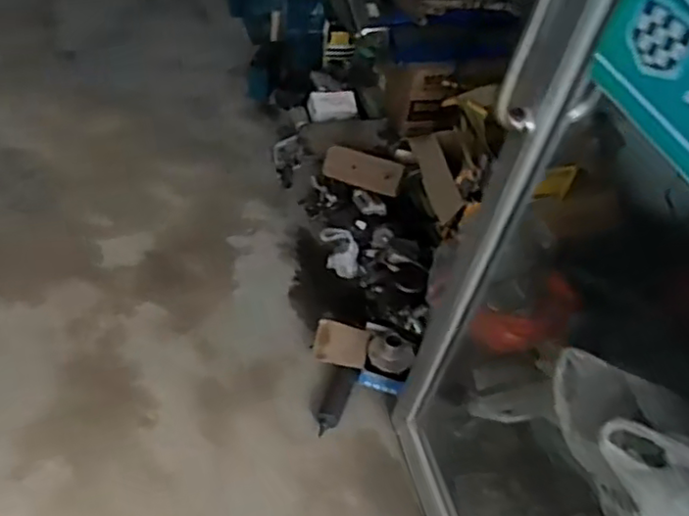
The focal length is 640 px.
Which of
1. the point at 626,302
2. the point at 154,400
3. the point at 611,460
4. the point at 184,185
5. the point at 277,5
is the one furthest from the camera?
the point at 277,5

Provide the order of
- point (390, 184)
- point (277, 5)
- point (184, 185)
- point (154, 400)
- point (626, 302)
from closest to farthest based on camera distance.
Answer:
point (626, 302) < point (154, 400) < point (390, 184) < point (184, 185) < point (277, 5)

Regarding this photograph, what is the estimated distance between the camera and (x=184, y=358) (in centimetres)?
155.1

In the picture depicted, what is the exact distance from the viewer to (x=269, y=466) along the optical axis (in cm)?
141.1

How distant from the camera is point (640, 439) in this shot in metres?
0.921

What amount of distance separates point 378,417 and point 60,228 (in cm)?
100.6

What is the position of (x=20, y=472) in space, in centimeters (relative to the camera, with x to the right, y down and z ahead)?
(-70.7, 46.8, 130.7)

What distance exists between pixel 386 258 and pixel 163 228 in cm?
64.5

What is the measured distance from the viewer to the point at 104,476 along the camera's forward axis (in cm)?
135.3

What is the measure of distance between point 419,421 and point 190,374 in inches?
22.16

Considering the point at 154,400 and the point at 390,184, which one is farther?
the point at 390,184

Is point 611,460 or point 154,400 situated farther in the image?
point 154,400

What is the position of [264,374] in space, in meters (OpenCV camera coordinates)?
(-0.202, 0.290, 1.556)

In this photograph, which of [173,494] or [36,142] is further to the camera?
[36,142]

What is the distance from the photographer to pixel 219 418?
1472 millimetres

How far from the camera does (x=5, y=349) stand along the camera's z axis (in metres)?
1.437

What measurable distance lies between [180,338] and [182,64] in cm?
111.6

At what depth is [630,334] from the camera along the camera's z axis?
1311 mm

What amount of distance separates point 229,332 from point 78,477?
49.4 cm

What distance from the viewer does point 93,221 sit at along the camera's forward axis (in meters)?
1.741

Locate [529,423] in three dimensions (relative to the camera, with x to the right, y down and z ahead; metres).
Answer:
(0.383, 0.349, 1.378)

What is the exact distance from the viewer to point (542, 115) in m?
0.867

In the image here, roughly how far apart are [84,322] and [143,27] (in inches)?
54.90
